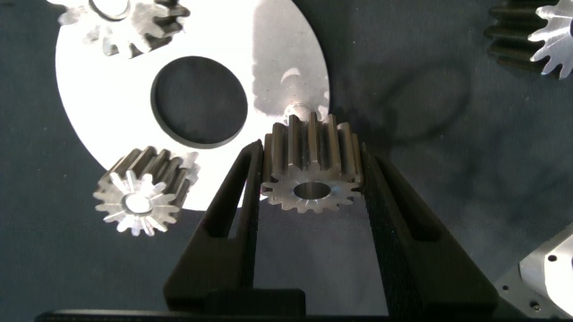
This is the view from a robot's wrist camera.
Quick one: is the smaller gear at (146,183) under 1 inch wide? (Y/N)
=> N
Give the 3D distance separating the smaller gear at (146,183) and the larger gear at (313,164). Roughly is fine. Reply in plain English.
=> Around 3 inches, point to point.
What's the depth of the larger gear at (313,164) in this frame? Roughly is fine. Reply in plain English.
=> Depth: 4 inches.
